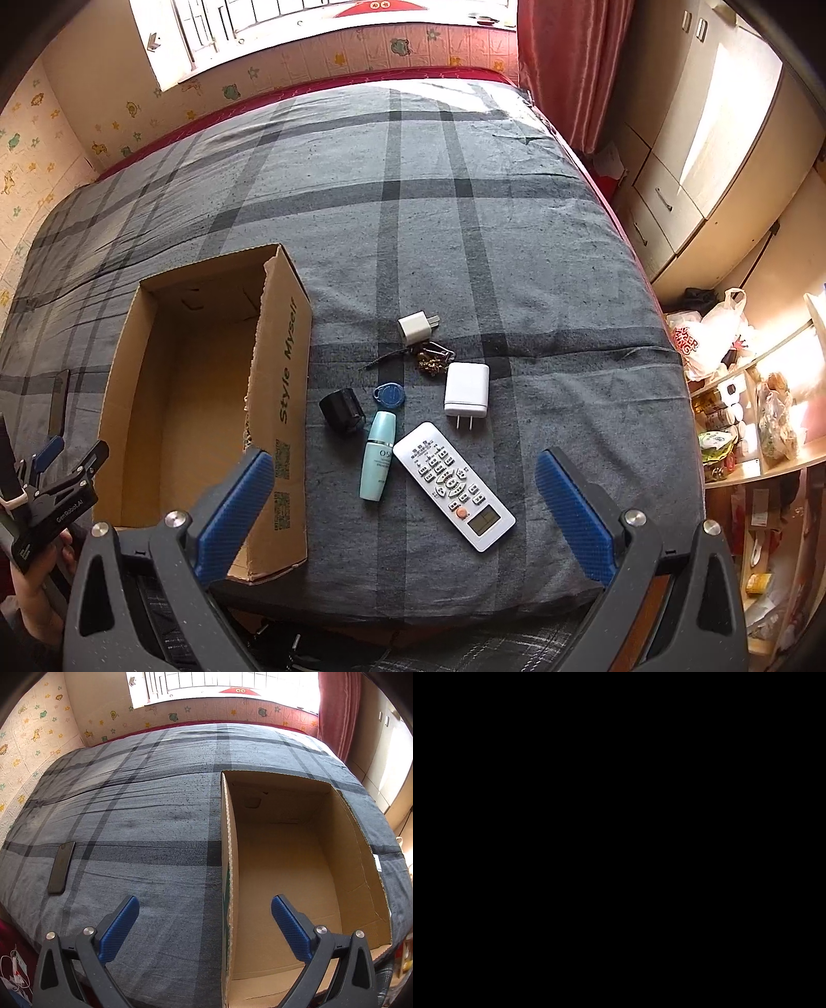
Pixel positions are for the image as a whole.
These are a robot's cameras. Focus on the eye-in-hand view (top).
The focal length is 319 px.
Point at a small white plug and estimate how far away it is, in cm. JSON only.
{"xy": [414, 329], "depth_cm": 33.5}
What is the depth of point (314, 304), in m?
0.377
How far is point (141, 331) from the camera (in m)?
0.282
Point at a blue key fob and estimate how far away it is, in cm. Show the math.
Pixel: (388, 396)
Edges: (373, 396), (405, 396)
Size in the image = 405 − 373 = 32 px
Actual size ≈ 3.3 cm
Depth = focal length × actual size / size in the image = 319 × 3.3 / 32 = 32.9 cm
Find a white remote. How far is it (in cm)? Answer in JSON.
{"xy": [453, 485], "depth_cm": 27.2}
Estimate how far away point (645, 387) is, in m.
0.291
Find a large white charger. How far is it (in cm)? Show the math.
Pixel: (465, 390)
Edges: (444, 394), (488, 396)
Size in the image = √((488 − 444)² + (396 − 394)²) = 44 px
Actual size ≈ 4.2 cm
Depth = focal length × actual size / size in the image = 319 × 4.2 / 44 = 30.4 cm
